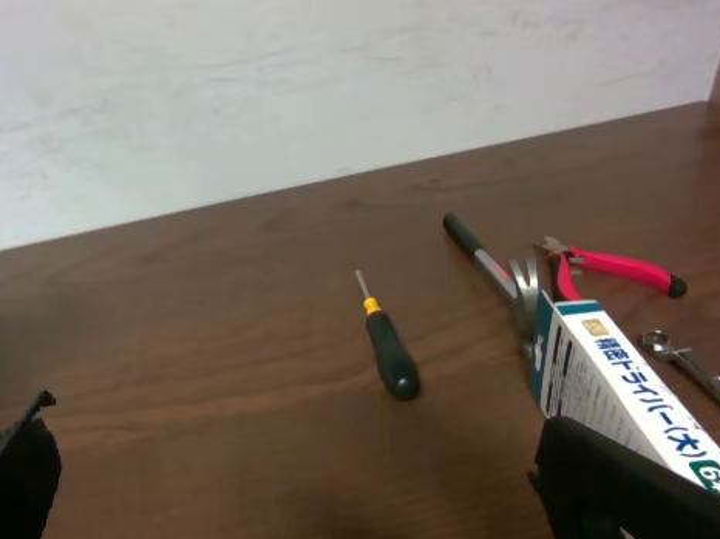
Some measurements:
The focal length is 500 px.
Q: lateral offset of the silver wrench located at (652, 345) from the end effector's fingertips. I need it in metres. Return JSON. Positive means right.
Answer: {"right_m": 0.220}
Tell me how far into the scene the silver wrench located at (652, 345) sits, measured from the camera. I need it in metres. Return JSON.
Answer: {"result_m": 0.305}
